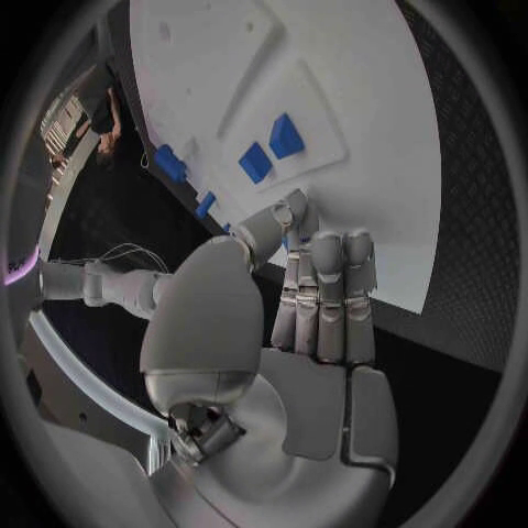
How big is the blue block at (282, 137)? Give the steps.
True size ≈ 2.0 cm
Edges: (274, 122), (292, 154)
Size in pixels = √((292 - 274)² + (154 - 122)²) = 37 px
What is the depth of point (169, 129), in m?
0.160
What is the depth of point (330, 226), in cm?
13.5
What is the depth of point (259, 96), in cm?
7.6
